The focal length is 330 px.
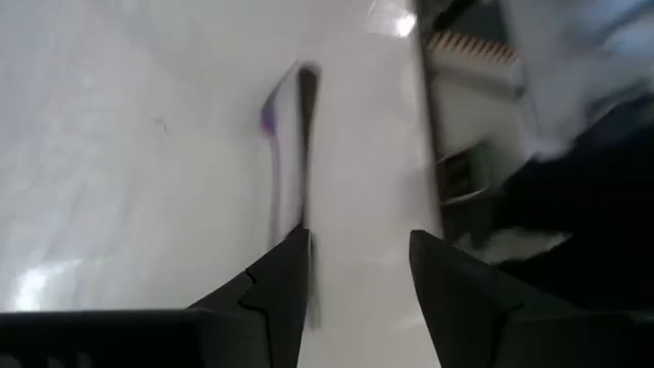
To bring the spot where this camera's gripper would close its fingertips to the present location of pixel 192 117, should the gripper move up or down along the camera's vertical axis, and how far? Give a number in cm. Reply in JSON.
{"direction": "up", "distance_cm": 7.7}

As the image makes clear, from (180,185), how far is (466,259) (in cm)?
22.2

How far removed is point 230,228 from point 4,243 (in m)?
0.13

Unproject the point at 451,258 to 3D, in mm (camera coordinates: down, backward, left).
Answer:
(18, -82, -30)

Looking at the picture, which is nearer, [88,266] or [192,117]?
[88,266]

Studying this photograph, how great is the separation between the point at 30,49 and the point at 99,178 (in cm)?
11.3

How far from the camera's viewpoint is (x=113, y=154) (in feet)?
0.78

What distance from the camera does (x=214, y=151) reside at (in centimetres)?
26.7

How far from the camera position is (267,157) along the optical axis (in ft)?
0.93

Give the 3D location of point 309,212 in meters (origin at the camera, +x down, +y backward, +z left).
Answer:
(0.021, -0.281, 0.018)

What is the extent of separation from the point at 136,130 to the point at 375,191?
0.21m

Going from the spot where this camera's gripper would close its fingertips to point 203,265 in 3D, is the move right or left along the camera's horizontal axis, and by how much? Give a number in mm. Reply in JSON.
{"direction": "left", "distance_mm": 100}

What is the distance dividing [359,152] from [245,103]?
4.51 inches

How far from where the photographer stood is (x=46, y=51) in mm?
245

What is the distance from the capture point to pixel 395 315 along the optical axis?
10.92 inches

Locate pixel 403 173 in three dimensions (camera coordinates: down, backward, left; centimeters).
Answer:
(-1.4, -33.3, -7.4)

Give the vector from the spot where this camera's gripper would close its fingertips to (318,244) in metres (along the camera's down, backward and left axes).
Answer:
(0.028, -0.164, 0.020)

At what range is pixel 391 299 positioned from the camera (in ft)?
0.92

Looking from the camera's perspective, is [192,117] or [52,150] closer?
[52,150]

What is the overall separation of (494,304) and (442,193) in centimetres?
27.2

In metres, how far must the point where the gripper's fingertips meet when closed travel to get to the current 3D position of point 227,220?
0.17

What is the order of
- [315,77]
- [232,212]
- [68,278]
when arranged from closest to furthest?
[68,278], [232,212], [315,77]

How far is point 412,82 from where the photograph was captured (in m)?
0.39

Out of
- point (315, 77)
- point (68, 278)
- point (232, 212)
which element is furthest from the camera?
point (315, 77)

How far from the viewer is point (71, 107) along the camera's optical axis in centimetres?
23.8

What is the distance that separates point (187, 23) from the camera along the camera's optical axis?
0.987 feet

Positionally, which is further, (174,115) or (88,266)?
(174,115)
